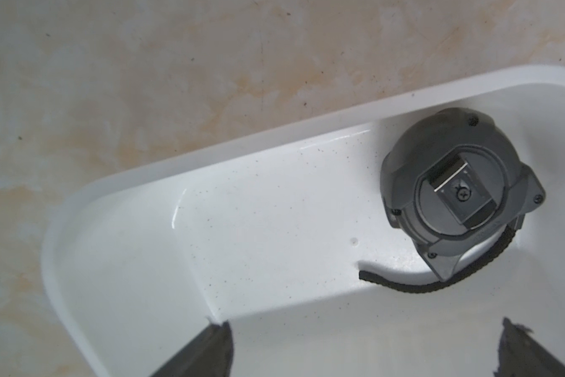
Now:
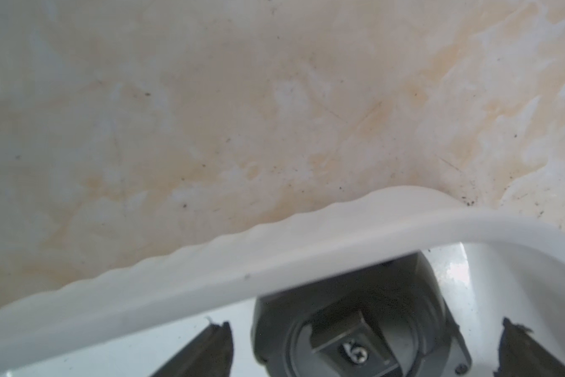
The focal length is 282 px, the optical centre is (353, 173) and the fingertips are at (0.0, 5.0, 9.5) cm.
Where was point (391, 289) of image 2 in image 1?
[480, 142]
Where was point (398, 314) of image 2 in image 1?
[487, 159]
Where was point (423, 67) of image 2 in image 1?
[494, 0]
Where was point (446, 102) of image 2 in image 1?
[509, 29]
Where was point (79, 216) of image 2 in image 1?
[229, 108]
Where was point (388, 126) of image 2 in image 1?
[462, 47]
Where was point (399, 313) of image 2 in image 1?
[488, 158]
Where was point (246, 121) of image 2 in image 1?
[356, 38]
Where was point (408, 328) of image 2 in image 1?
[496, 168]
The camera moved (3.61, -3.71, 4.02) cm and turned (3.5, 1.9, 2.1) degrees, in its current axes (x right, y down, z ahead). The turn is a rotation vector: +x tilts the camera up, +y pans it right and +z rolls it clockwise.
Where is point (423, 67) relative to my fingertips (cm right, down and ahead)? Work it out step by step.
Same point in image 1: (494, 0)
Lens distortion: small
With the camera's turn undone = (494, 0) rotated by (-3.5, -1.9, -2.1) degrees = (472, 21)
Shift in x = 472 - 423 = 49 px
Pixels from centre = 472 - 353 = 119 px
Depth = (focal length · move right - pixels from centre · move ahead) / shift = (282 · 3.61 - 119 · 4.02) / 49 = (1018.02 - 478.38) / 49 = 539.64 / 49 = 11.0 cm
Right of the camera ≈ 2.8 cm
Down from the camera ≈ -3.9 cm
From the fingertips = (right, down, depth) - fingertips = (2.8, -3.9, 11.0) - (0.0, 5.0, 9.5) = (2.8, -8.9, 1.5) cm
Between the fingers? no
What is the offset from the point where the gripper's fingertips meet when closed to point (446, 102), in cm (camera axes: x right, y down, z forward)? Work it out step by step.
Same point in image 1: (509, 29)
Lens distortion: small, but non-square pixels can throw off triangulation
Estimated depth ≈ 11.2 cm
Right of the camera ≈ 3.7 cm
Down from the camera ≈ -2.6 cm
From the fingertips = (right, down, depth) - fingertips = (3.7, -2.6, 11.2) - (0.0, 5.0, 9.5) = (3.7, -7.6, 1.7) cm
Between the fingers? no
